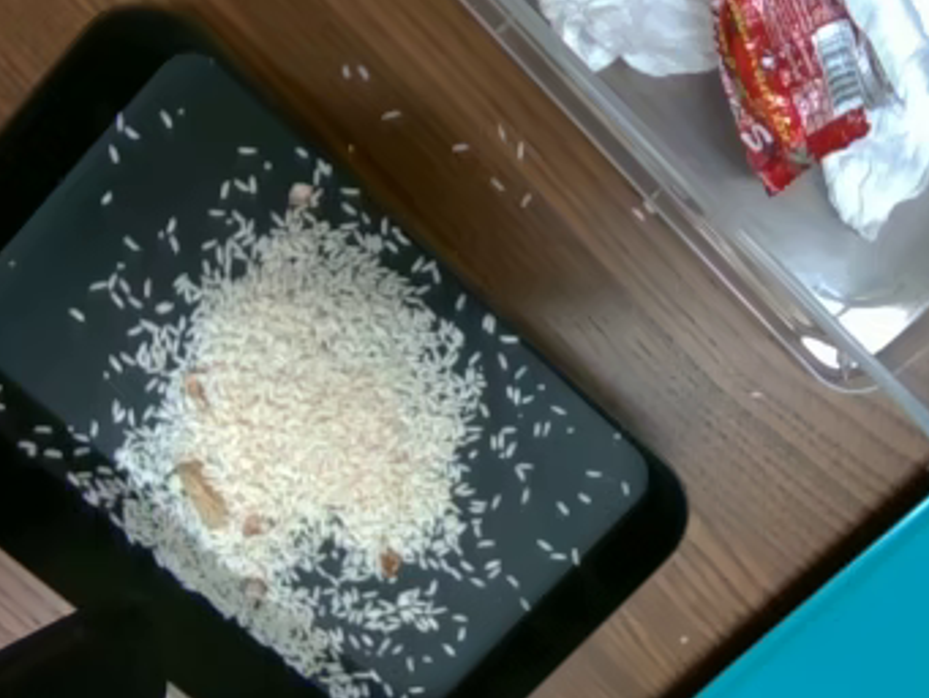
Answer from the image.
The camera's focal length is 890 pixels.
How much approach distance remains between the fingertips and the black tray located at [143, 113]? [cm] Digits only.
26.1
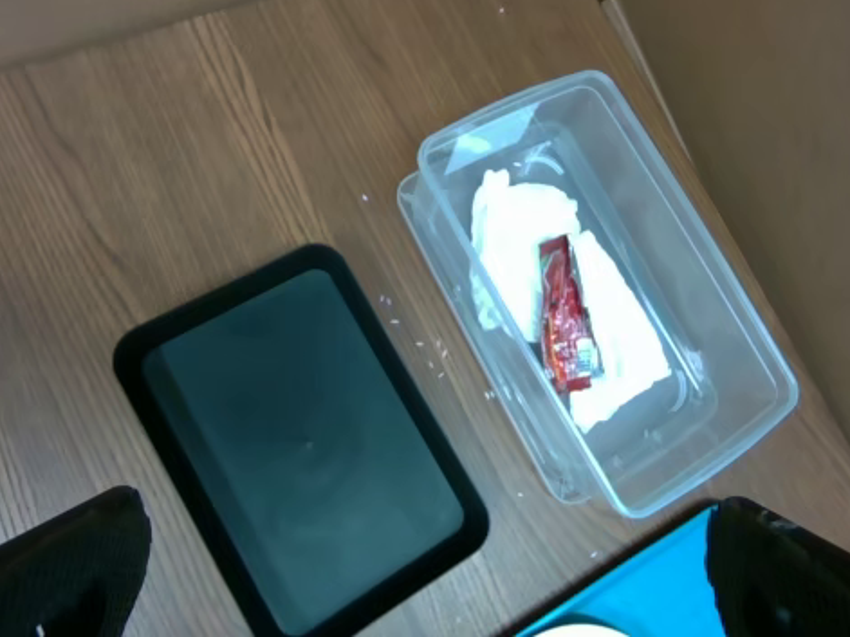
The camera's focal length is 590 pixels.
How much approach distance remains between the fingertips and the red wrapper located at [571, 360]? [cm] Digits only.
36.0
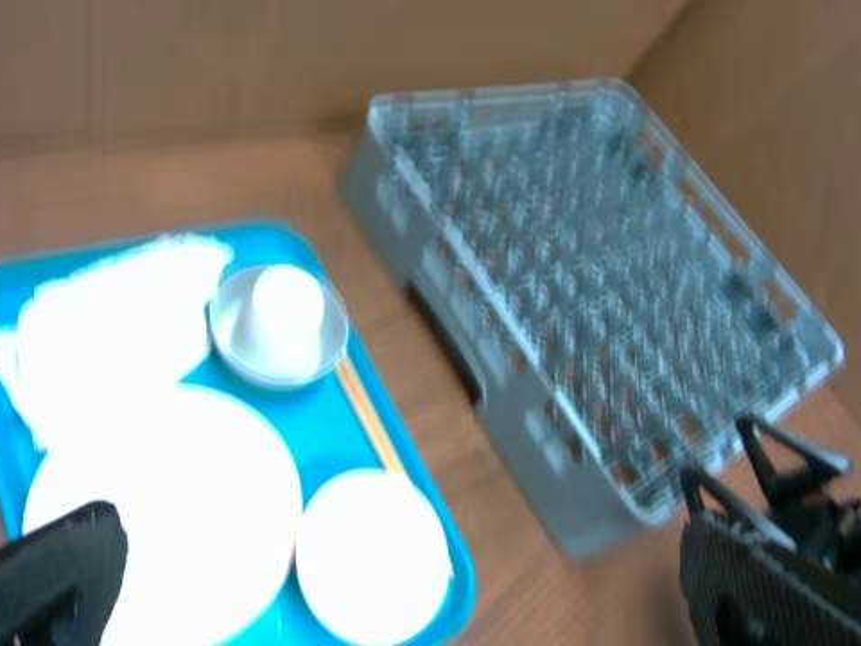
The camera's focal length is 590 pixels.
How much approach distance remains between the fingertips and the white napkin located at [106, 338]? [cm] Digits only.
32.3
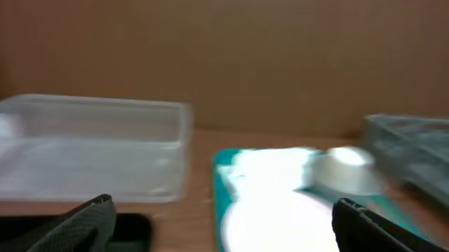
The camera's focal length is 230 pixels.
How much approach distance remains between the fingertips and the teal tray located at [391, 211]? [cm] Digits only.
21.8
